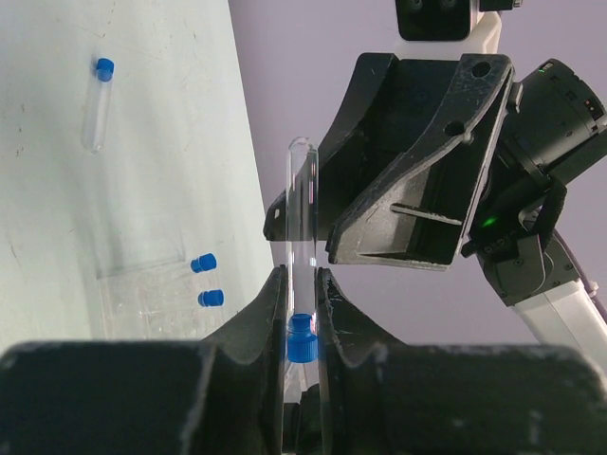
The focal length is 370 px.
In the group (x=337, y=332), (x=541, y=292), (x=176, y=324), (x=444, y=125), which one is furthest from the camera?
(x=176, y=324)

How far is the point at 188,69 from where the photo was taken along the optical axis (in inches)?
18.97

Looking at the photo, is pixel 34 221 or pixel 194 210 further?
pixel 194 210

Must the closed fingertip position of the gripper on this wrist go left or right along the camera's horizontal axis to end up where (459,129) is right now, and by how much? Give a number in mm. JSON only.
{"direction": "right", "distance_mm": 70}

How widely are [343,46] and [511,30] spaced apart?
0.294 m

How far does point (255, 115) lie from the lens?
2.460 feet

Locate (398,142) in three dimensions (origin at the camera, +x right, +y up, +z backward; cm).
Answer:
(4.7, 4.5, -18.9)

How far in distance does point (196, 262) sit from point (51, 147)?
0.427 feet

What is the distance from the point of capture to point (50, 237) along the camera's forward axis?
25.1 cm

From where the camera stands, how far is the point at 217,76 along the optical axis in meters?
0.576

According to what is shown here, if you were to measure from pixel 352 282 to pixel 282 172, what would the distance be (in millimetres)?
268

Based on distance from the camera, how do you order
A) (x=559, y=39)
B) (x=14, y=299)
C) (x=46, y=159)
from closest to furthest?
1. (x=14, y=299)
2. (x=46, y=159)
3. (x=559, y=39)

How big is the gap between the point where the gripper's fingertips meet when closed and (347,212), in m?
0.031

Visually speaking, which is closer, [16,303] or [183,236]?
[16,303]

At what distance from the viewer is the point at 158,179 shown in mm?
384

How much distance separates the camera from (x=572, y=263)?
0.909 feet

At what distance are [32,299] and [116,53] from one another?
0.236 meters

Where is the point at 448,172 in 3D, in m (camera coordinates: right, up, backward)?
(0.069, 0.029, -0.181)

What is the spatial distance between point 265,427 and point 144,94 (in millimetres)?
393

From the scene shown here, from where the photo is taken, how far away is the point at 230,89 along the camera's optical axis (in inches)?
24.54

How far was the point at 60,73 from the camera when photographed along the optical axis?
277 millimetres

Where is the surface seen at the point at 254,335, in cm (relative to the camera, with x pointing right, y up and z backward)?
(-1.1, -2.3, -8.1)

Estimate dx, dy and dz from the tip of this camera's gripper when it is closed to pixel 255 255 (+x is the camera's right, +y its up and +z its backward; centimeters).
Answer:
(-8.5, -2.5, -48.3)

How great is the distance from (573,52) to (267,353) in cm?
79.7

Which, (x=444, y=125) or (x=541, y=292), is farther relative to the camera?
(x=541, y=292)

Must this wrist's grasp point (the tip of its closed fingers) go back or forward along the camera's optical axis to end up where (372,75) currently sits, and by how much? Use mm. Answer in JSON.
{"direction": "forward", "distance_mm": 45}

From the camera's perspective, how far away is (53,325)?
0.244 metres
